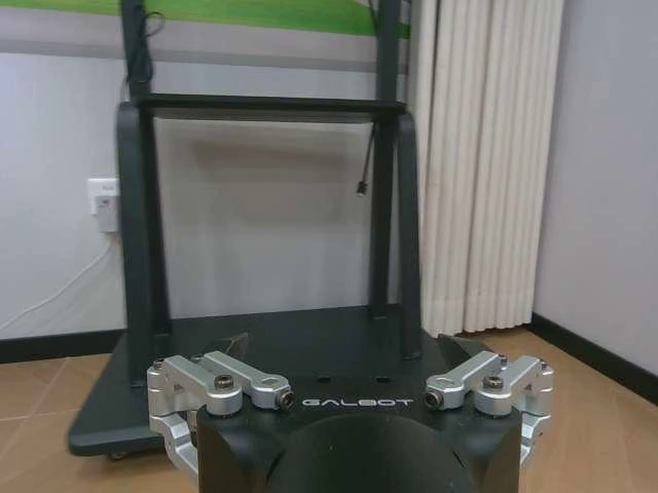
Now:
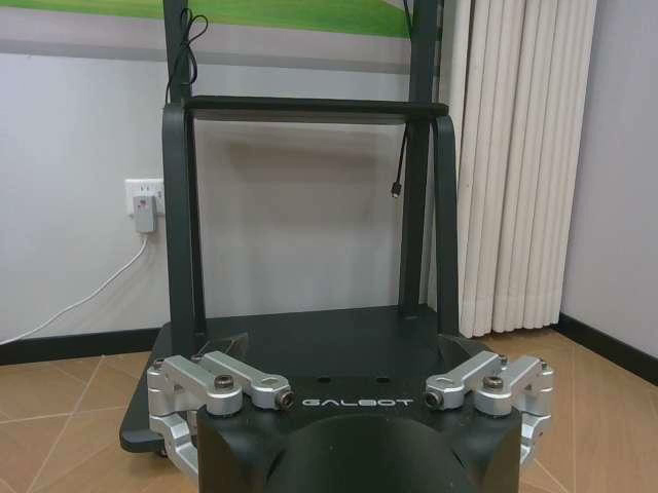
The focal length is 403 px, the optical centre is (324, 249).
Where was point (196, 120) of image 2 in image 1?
[158, 119]
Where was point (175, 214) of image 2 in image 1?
[129, 213]
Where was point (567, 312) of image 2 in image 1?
[539, 312]
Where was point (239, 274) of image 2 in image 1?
[207, 274]
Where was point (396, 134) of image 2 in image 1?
[364, 132]
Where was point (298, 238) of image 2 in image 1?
[267, 238]
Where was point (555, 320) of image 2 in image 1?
[528, 320]
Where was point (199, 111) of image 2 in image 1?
[158, 110]
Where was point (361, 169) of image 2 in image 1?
[330, 169]
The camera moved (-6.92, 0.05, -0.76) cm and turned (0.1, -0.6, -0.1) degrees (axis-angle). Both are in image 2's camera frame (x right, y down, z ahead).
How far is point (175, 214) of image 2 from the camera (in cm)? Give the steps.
Same point in image 1: (129, 213)
Lens distortion: small
With the camera's turn undone = (129, 213) rotated by (-0.1, 0.6, 0.1) degrees = (134, 214)
Shift in x = 134 - 175 = -41 px
Pixels from centre = 134 - 324 = -190 px
Depth = (focal length * move right - pixels from centre * move ahead) / shift = (403 * (-6.92) - (-190) * (-0.76)) / (-41) = (-2788.76 - 144.4) / (-41) = -2933.16 / (-41) = 71.5 cm
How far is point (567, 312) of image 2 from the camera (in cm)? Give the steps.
Same point in image 1: (539, 312)
Lens distortion: small
With the camera's turn undone = (539, 312) rotated by (-0.1, 0.6, 0.1) degrees = (544, 313)
Shift in x = 544 - 567 = -23 px
Pixels from centre = 544 - 324 = 220 px
Depth = (focal length * move right - pixels from centre * move ahead) / shift = (403 * (-6.92) - 220 * (-0.76)) / (-23) = (-2788.76 - (-167.2)) / (-23) = -2621.56 / (-23) = 114.0 cm
